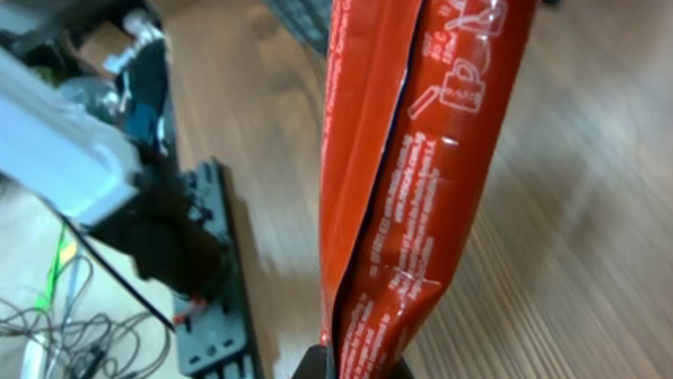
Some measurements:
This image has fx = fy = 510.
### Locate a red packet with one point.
(x=426, y=123)

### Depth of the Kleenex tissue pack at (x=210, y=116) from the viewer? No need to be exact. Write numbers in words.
not found

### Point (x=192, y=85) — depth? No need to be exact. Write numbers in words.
seventy-four centimetres

